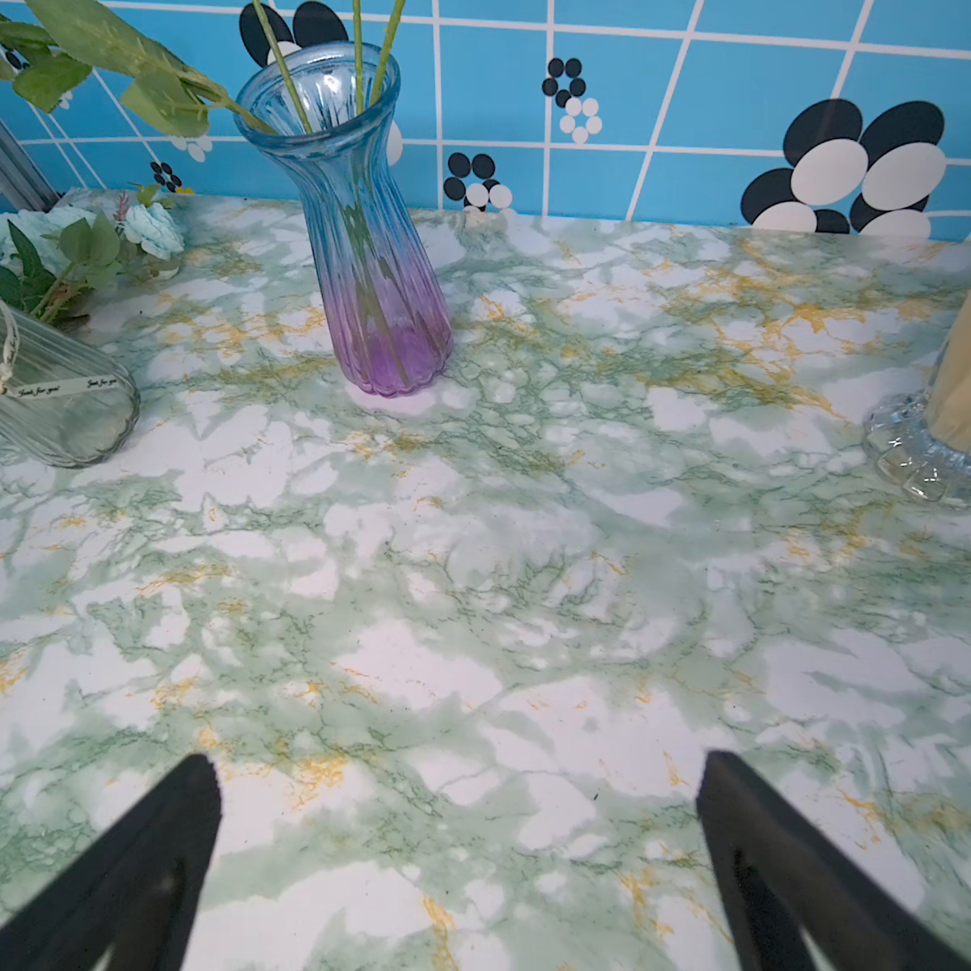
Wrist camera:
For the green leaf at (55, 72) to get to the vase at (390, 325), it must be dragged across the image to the right.
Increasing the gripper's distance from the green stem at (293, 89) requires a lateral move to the right.
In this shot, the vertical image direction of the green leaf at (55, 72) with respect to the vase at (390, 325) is up.
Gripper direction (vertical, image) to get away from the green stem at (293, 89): down.
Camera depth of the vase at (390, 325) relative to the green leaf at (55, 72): farther.
